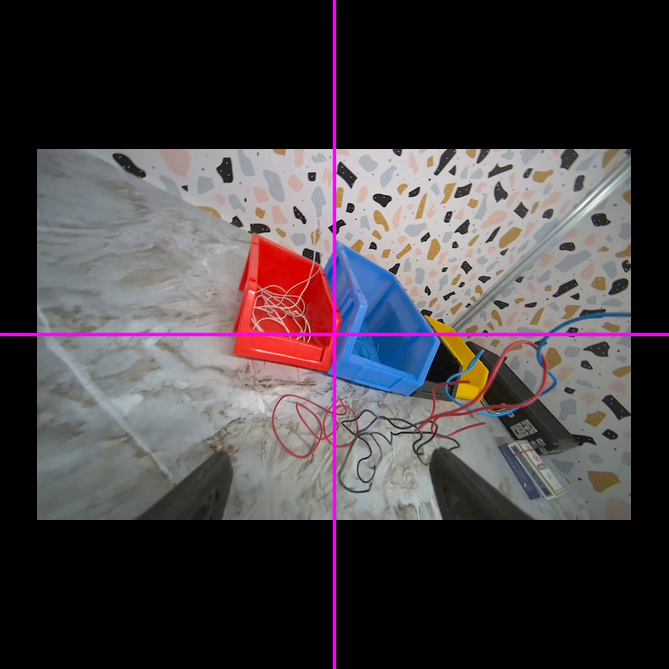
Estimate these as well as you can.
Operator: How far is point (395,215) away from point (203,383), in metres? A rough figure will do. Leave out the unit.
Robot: 0.58
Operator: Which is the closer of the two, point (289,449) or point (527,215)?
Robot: point (289,449)
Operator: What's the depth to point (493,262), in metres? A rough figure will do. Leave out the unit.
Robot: 0.70
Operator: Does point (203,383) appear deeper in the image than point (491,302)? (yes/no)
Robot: no
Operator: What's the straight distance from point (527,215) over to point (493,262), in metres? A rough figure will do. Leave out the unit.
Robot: 0.14
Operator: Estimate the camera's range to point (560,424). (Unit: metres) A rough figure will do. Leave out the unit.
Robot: 0.54
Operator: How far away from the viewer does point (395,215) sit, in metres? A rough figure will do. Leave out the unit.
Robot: 0.55
